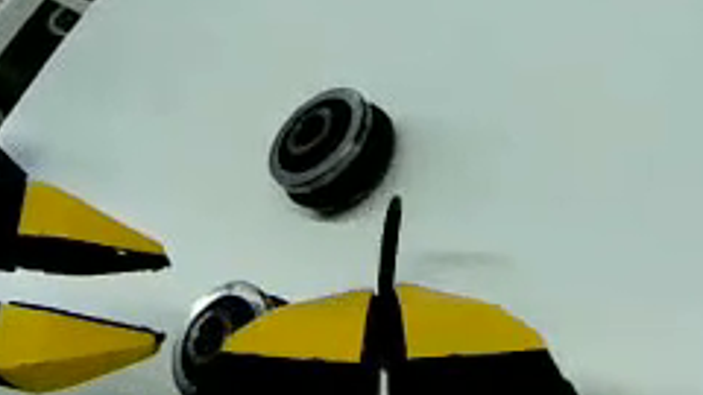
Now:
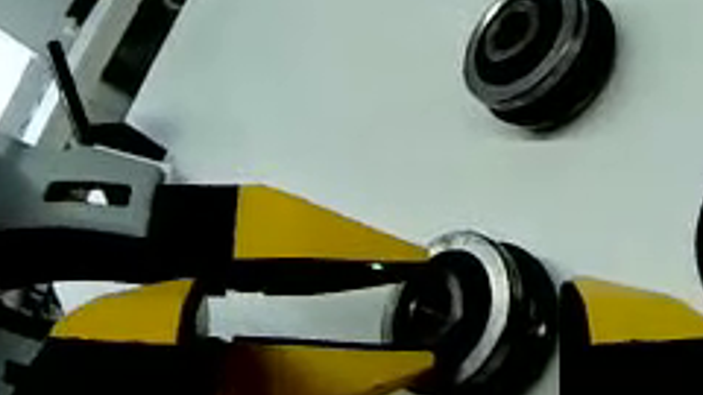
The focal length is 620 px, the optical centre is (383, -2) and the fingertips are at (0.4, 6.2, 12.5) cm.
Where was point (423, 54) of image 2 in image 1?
[248, 132]
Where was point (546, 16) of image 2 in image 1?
[336, 122]
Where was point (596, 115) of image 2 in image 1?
[370, 207]
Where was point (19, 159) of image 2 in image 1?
out of view
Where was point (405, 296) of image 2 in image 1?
[193, 326]
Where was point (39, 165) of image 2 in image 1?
out of view
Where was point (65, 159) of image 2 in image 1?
out of view
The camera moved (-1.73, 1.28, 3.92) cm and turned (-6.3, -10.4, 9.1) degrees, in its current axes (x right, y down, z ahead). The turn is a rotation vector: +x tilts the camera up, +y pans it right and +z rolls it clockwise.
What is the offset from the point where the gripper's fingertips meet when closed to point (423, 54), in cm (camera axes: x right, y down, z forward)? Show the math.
Same point in image 1: (248, 132)
Lens distortion: too large to triangulate
Depth ≈ 23.7 cm
Right of the camera = (x − centre x) × depth / focal length = (423 − 383) × 23.7 / 620 = 1.5 cm
Down from the camera = (y − centre y) × depth / focal length = (54 − (-2)) × 23.7 / 620 = 2.1 cm
Offset = (right, down, depth) − fingertips = (1.5, 2.1, 23.7) − (0.4, 6.2, 12.5) = (1.1, -4.1, 11.2) cm
If I closed now, would that point be between the fingertips? no
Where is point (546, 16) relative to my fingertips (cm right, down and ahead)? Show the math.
Same point in image 1: (336, 122)
Lens distortion: small
Without the rotation = (336, 122) rotated by (6.3, 10.4, -9.1) degrees = (463, 50)
Disparity in x = 463 − 546 = -83 px
Pixels from centre = 463 − 383 = 80 px
Depth = (focal length × move right − pixels from centre × move ahead) / disparity = (620 × (-1.73) − 80 × 3.92) / (-83) = (-1072.6 − 313.6) / (-83) = -1386.2 / (-83) = 16.7 cm
Right of the camera = (x − centre x) × depth / focal length = (546 − 383) × 16.7 / 620 = 4.4 cm
Down from the camera = (y − centre y) × depth / focal length = (16 − (-2)) × 16.7 / 620 = 0.5 cm
Offset = (right, down, depth) − fingertips = (4.4, 0.5, 16.7) − (0.4, 6.2, 12.5) = (4.0, -5.7, 4.2) cm
If I closed now, would that point be between the fingertips? no
